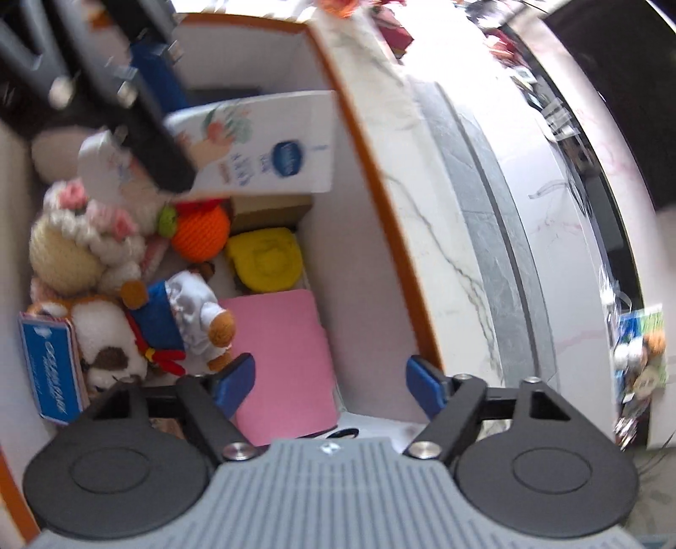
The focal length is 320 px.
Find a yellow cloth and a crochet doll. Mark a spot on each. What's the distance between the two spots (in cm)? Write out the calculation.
Yellow cloth: pixel (266, 262), depth ≈ 25.0 cm
Crochet doll: pixel (76, 249), depth ≈ 13.7 cm
Offset in the image plane ≈ 9.4 cm
Depth offset = 25.0 − 13.7 = 11.3 cm
Straight-line distance = √(offset in the image plane² + depth offset²) = √(9.4² + 11.3²) = 14.7 cm
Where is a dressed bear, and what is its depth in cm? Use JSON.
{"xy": [186, 313], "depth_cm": 17.0}
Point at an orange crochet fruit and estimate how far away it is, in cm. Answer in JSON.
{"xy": [203, 232], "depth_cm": 20.5}
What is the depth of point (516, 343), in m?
1.048
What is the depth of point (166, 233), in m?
0.190
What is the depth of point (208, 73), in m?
0.216
